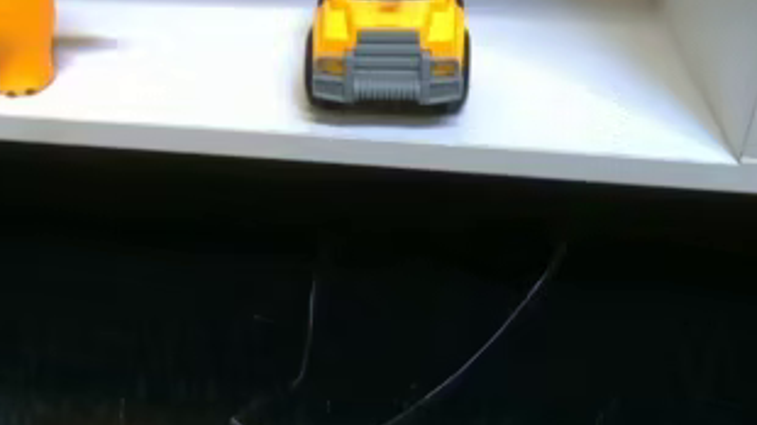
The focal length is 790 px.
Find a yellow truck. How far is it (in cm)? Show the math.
Pixel: (387, 54)
Opposite edges: (317, 0), (461, 3)
Size in the image = √((461 − 317)² + (3 − 0)²) = 144 px
Actual size ≈ 5.3 cm
Depth = focal length × actual size / size in the image = 790 × 5.3 / 144 = 29.1 cm
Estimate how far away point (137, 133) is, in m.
0.31
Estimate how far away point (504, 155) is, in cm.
29.1
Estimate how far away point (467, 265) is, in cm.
37.9
